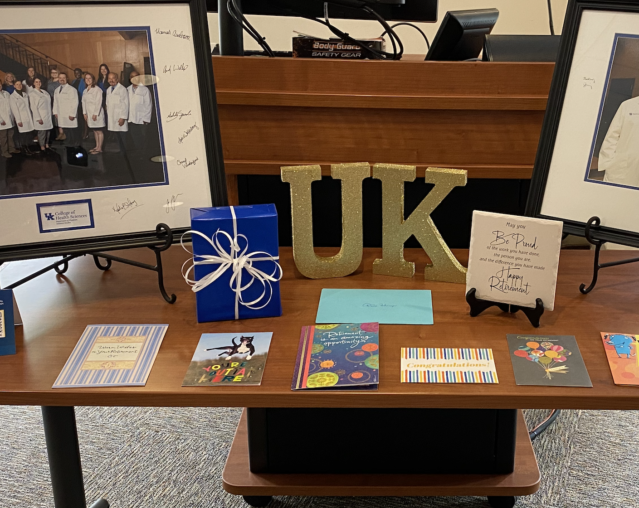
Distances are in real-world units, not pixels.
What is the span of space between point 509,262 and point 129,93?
687 millimetres

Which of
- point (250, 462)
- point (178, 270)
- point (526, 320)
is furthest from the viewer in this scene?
point (250, 462)

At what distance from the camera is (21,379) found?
3.59ft

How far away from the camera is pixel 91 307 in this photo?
129cm

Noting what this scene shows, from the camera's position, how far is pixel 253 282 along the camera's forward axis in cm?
122

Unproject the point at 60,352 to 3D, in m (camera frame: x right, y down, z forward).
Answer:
(-0.40, 0.15, 1.17)

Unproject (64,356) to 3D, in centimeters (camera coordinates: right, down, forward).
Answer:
(-39, 16, 115)

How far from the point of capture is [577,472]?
1912 millimetres

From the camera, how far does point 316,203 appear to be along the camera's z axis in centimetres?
168

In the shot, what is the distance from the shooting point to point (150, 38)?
1251 millimetres

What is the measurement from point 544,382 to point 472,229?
0.29m

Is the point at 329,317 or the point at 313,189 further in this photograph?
the point at 313,189

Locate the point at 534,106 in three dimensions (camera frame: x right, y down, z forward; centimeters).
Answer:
(43, -29, 144)

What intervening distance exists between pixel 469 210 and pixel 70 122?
0.89 metres

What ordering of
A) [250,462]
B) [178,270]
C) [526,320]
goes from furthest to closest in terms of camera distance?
[250,462] > [178,270] > [526,320]

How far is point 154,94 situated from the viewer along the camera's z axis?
1.26 meters

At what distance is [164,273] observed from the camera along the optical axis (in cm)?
141

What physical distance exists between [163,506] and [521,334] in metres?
1.11

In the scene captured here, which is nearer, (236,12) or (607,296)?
(607,296)

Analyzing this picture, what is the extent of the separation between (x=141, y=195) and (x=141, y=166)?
0.05 m

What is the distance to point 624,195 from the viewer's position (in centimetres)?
122

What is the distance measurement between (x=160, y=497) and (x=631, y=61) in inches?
58.5

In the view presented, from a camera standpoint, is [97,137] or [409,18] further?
[409,18]
